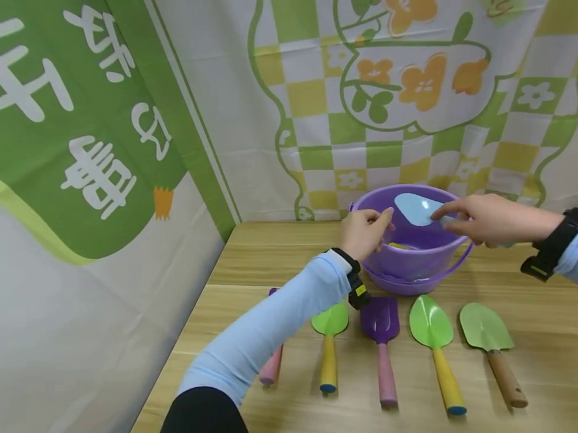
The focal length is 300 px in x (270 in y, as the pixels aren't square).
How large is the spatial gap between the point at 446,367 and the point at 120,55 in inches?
30.65

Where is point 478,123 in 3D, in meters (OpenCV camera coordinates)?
(0.373, -0.204, 0.560)

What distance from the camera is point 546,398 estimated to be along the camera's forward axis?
38.4cm

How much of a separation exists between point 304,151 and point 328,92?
145mm

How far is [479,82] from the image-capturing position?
1.724 feet

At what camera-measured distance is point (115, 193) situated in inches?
19.41

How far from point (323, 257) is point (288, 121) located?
350mm

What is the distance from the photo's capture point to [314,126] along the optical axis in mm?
606

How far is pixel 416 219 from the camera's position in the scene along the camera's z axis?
0.45 metres

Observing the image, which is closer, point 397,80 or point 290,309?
point 290,309

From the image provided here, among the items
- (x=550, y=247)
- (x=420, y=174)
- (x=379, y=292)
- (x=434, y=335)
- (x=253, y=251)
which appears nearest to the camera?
(x=550, y=247)

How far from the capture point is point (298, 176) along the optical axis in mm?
706

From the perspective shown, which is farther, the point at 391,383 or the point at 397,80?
the point at 397,80

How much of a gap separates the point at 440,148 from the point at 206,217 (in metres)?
0.58

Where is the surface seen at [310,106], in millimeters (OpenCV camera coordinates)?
(43, -241, 580)

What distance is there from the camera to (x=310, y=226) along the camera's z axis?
800mm

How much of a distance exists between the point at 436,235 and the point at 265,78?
536 mm

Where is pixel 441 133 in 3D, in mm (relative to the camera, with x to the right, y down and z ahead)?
(319, -192, 599)

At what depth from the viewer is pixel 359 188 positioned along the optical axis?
0.69 m

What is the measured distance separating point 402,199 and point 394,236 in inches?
9.22

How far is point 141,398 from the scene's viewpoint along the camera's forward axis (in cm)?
51.9

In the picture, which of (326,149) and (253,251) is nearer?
(326,149)

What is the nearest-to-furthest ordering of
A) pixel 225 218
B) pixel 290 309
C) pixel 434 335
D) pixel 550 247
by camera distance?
pixel 550 247 < pixel 290 309 < pixel 434 335 < pixel 225 218
